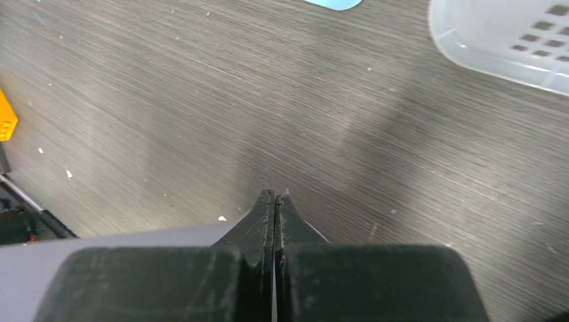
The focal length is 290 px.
farther from lens, point x=156, y=66 or point x=379, y=209: point x=156, y=66
d(point x=282, y=90, point x=291, y=166): 0.065 metres
greater camera distance (point x=556, y=235, point x=291, y=166): point x=291, y=166
point x=282, y=90 range from camera: 0.242 metres
